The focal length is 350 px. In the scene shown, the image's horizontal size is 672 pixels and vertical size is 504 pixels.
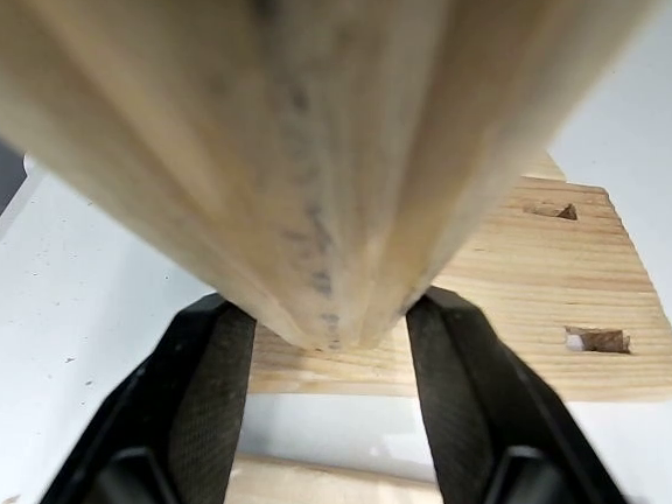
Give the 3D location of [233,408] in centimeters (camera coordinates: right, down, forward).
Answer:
(-2.3, 3.5, 7.7)

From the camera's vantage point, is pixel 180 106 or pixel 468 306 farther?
pixel 468 306

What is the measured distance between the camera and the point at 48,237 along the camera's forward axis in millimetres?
192

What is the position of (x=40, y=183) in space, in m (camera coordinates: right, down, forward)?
(-0.172, -0.039, 0.211)

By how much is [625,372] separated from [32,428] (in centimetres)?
24.6

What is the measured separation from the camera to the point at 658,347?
150 mm

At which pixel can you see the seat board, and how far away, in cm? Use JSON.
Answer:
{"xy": [536, 287], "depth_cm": 15.9}

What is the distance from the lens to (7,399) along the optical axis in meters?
0.15

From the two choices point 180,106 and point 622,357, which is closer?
point 180,106

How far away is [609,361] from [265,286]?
0.16 m

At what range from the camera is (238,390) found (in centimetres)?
8.1

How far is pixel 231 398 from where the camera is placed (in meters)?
0.08

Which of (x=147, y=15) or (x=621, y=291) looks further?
(x=621, y=291)

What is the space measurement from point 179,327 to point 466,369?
5.6cm

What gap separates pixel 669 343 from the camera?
0.15 meters

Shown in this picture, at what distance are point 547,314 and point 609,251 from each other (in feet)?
0.18

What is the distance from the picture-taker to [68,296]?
0.571ft

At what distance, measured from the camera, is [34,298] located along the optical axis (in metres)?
0.17
